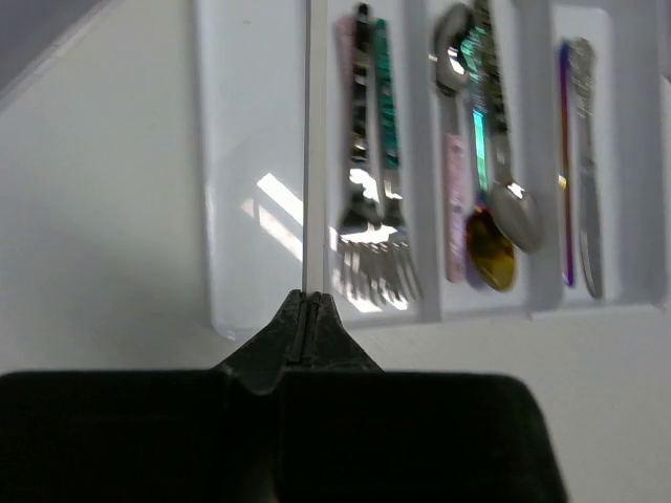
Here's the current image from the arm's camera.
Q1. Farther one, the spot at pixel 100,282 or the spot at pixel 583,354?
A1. The spot at pixel 583,354

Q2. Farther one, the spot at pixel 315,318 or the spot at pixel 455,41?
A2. The spot at pixel 455,41

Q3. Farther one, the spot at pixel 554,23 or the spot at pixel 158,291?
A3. The spot at pixel 554,23

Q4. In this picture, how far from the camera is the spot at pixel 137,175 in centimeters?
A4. 28.2 cm

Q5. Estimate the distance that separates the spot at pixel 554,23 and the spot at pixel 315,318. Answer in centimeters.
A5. 38.7 cm

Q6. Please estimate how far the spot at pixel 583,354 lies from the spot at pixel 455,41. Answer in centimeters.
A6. 29.3 cm

